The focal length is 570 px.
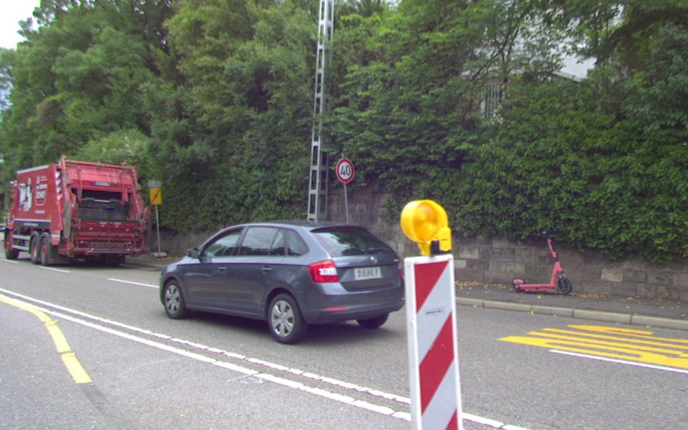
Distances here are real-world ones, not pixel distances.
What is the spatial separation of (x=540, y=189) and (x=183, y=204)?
14.5 metres

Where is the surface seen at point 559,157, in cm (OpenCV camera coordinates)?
(401, -104, 1040)

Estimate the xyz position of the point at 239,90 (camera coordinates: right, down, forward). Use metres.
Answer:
(-3.15, -3.71, 17.56)

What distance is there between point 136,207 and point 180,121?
10.6ft

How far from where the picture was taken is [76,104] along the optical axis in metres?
29.9

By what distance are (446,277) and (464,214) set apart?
21.0 feet

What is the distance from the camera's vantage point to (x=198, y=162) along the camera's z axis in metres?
19.4

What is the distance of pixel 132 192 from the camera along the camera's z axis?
19422mm

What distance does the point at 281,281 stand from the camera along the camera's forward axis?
6.78m

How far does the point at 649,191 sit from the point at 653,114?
50.9 inches

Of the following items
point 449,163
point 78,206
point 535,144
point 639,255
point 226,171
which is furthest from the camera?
point 226,171

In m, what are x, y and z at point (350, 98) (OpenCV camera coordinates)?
(0.18, -3.02, 15.25)

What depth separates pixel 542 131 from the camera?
10742mm

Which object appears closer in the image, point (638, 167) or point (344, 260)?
point (344, 260)

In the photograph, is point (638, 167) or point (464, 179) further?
point (464, 179)

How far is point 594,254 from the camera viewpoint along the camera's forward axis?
10.5 meters

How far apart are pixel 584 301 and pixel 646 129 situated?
3019 millimetres

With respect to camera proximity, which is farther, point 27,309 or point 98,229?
point 98,229

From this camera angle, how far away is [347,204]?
50.2 ft

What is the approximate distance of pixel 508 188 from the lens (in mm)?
11359

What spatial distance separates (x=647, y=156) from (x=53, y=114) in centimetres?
3044

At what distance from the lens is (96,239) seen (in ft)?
59.1

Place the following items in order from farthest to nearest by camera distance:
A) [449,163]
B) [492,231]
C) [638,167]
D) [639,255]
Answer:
[449,163], [492,231], [639,255], [638,167]
